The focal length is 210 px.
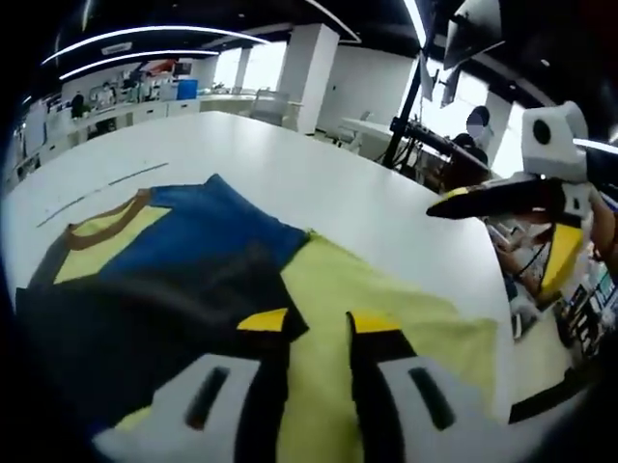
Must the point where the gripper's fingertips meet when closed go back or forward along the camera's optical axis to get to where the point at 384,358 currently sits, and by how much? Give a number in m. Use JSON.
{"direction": "back", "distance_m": 0.056}

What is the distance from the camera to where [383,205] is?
1.019 feet

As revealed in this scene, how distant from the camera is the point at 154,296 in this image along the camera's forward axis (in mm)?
103

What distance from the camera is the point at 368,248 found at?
213 mm

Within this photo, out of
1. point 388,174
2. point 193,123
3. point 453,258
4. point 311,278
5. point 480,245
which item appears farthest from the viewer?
point 193,123

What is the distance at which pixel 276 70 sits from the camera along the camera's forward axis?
13.816ft

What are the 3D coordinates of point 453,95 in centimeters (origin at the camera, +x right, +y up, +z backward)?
(90.9, 87.6, -91.5)

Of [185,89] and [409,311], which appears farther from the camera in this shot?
[185,89]

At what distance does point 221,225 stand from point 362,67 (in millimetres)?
5436

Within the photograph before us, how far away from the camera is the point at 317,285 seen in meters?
0.16

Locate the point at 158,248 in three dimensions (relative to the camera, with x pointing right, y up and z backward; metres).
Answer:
(-0.137, -0.019, -0.137)

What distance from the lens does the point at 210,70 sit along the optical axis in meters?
4.29

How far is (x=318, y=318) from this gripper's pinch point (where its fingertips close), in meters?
0.02

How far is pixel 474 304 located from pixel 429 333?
0.10 meters

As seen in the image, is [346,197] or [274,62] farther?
[274,62]

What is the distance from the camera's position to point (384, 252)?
0.21 m

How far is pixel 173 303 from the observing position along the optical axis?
106 mm

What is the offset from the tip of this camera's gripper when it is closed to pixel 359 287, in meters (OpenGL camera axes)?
(0.039, -0.002, -0.040)

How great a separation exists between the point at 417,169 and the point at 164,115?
2.64 metres

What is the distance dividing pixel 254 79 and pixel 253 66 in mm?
516

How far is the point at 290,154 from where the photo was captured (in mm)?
408

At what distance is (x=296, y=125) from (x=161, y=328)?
4228 mm

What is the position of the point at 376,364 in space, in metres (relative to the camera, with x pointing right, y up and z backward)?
(0.024, -0.055, -0.066)

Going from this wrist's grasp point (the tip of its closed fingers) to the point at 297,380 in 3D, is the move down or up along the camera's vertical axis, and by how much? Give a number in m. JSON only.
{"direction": "down", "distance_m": 0.040}

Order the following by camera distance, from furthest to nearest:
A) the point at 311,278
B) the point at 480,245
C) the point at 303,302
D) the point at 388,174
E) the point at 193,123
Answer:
the point at 193,123
the point at 388,174
the point at 480,245
the point at 311,278
the point at 303,302

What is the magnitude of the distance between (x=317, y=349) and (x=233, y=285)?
0.240 ft

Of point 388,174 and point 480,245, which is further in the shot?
point 388,174
